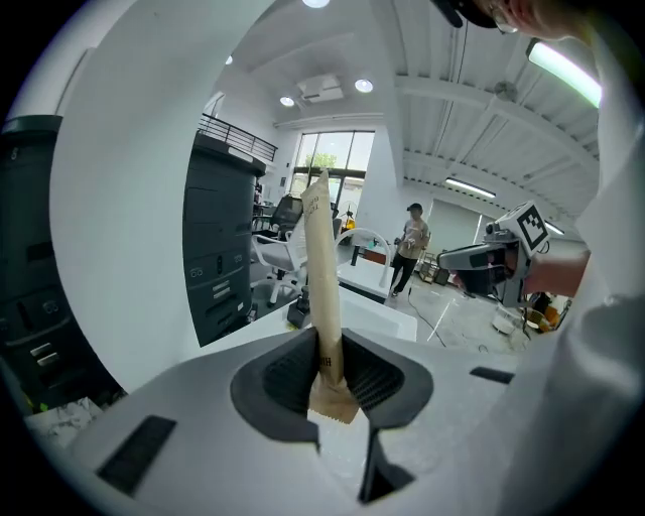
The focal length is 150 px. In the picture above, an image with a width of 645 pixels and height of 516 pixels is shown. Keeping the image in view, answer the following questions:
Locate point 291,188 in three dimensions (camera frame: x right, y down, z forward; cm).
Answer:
(-136.4, -279.7, 593.5)

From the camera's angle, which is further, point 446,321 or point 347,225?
point 347,225

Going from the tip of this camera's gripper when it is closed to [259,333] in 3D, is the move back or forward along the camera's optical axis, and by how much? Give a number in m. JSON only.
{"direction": "forward", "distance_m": 0.270}

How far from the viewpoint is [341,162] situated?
4.996m

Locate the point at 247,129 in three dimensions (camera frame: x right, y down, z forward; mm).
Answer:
(-2762, -4544, 4152)

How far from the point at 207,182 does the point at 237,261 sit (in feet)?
1.302

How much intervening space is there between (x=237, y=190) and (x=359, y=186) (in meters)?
5.115

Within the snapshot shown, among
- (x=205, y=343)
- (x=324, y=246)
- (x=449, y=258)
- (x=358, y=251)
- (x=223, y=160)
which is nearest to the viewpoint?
(x=324, y=246)

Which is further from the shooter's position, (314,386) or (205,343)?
(205,343)

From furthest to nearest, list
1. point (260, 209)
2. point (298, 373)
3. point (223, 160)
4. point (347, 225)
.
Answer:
point (347, 225) > point (260, 209) > point (223, 160) > point (298, 373)

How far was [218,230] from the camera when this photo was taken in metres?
0.533

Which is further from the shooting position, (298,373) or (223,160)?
(223,160)

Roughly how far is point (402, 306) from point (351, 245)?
2935mm

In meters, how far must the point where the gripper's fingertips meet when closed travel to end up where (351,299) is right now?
0.628

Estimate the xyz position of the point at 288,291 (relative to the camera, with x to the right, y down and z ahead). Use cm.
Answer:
(-36.2, 36.1, 149.1)

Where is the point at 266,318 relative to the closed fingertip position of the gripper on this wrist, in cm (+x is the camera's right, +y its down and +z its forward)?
(-18.7, 14.1, 32.2)

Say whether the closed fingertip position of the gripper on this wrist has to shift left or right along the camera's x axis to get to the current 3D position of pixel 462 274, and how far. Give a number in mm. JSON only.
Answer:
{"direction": "right", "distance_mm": 235}

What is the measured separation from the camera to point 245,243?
28.61 inches

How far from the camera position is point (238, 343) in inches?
12.71

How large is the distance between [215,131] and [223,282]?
5648mm

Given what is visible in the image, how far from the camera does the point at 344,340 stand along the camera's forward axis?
0.089 m

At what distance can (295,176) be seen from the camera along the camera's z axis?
5.795 metres

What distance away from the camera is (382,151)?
424.0cm

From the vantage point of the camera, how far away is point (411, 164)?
10.262ft

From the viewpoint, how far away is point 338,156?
16.380 feet

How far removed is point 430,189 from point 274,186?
234.09 inches

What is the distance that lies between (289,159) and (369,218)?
4.085 metres
